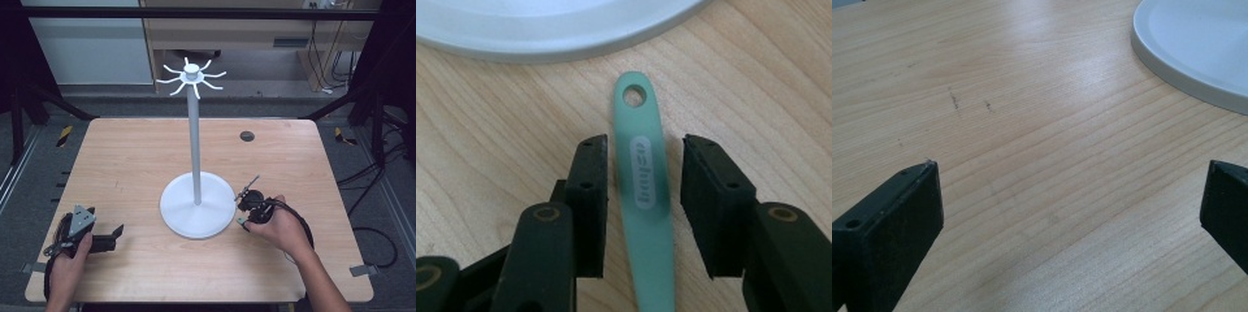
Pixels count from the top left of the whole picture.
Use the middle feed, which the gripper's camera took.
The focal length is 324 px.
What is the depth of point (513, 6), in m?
0.11
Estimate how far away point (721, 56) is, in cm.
11.7
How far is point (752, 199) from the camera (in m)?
0.07
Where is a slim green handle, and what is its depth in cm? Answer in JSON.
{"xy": [647, 245], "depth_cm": 11.1}
